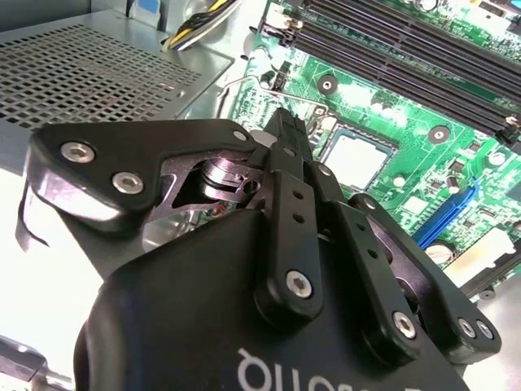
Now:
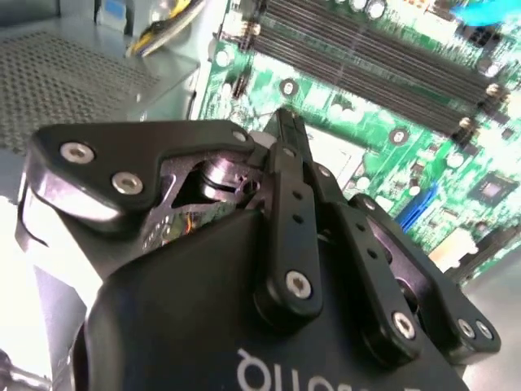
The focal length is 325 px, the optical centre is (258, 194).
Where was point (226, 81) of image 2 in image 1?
[263, 77]
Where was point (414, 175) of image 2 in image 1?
[453, 173]
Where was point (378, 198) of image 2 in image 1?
[411, 197]
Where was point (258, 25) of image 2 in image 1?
[301, 18]
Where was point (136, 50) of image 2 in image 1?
[172, 45]
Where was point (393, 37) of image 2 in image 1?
[442, 30]
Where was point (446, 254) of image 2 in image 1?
[481, 254]
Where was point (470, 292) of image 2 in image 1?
[501, 294]
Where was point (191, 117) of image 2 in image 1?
[222, 114]
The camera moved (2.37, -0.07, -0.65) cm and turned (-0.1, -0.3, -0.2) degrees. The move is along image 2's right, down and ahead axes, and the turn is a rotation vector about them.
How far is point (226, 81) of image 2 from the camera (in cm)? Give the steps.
In image 1: (263, 77)
Lens distortion: small
With the camera's turn undone = (263, 77) rotated by (0.1, 0.3, 0.2) degrees = (265, 76)
Parallax in x = 265 - 226 = 39 px
Pixels from centre = 265 - 258 = 7 px
Depth = (focal length · move right - pixels from centre · move ahead) / parallax = (325 · 2.37 - 7 · (-0.65)) / 39 = (770.25 - (-4.55)) / 39 = 774.8 / 39 = 19.9 cm
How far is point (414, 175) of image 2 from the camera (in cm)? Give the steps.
In image 1: (453, 173)
Lens distortion: small
With the camera's turn undone = (453, 173) rotated by (0.1, 0.3, 0.2) degrees = (455, 173)
Parallax in x = 455 - 414 = 41 px
Pixels from centre = 455 - 258 = 197 px
Depth = (focal length · move right - pixels from centre · move ahead) / parallax = (325 · 2.37 - 197 · (-0.65)) / 41 = (770.25 - (-128.05)) / 41 = 898.3 / 41 = 21.9 cm
